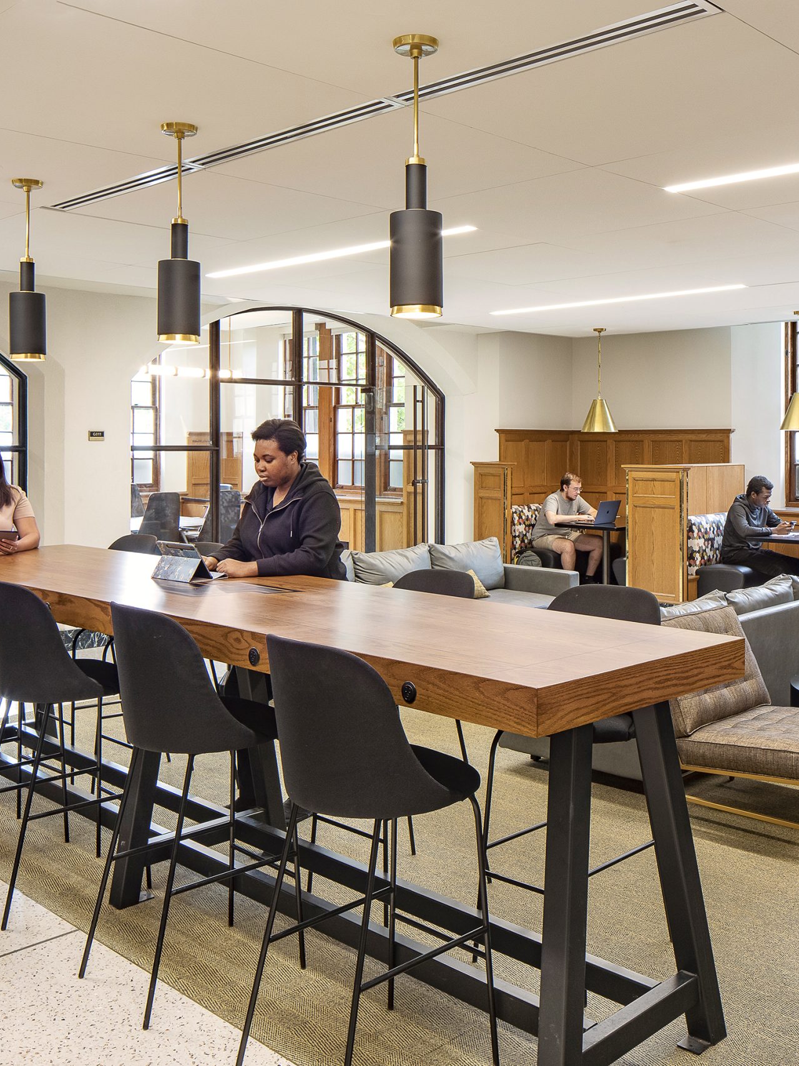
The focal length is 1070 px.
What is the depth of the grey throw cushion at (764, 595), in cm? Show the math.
Edges: (725, 598), (793, 579)
Physical size ≈ 34.1 cm
Size in pixels = √((793 - 725)² + (598 - 579)²) = 71 px
Depth = focal length · physical size / size in pixels = 1070 · 34.1 / 71 = 513.9 cm
